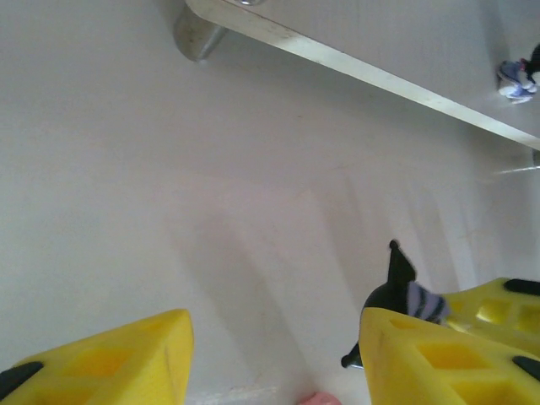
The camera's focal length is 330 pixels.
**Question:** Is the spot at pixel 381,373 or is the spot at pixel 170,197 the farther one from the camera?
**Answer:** The more distant is the spot at pixel 170,197.

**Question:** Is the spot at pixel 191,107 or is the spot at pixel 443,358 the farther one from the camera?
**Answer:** The more distant is the spot at pixel 191,107.

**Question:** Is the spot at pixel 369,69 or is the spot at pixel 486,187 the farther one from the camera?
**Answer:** The more distant is the spot at pixel 486,187.

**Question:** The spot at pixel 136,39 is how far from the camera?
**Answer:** Its depth is about 0.178 m.

